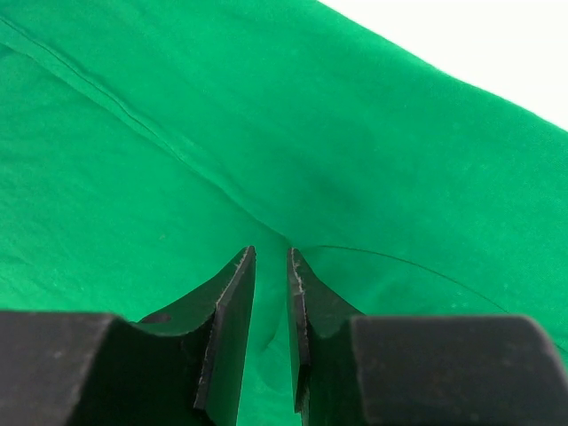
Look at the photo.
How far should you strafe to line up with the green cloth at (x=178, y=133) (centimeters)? 6.0 cm left
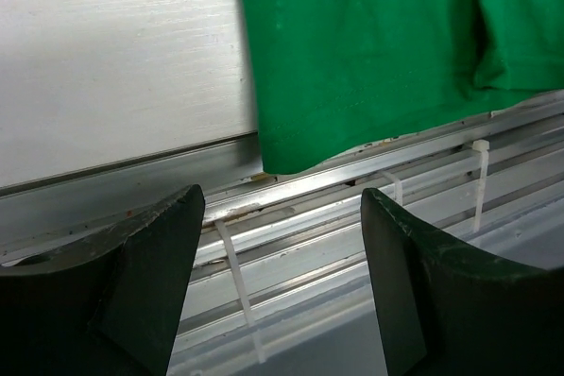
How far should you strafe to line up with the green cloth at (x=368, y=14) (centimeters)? 3.8 cm right
